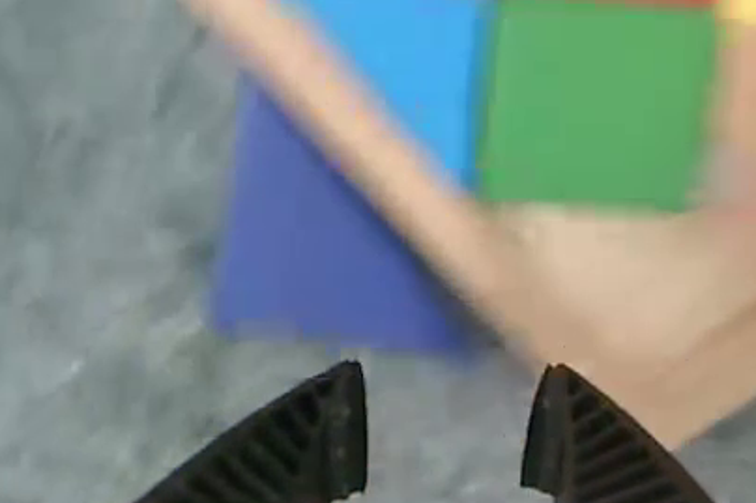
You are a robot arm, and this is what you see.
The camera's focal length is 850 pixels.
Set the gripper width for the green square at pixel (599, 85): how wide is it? 3.7 cm
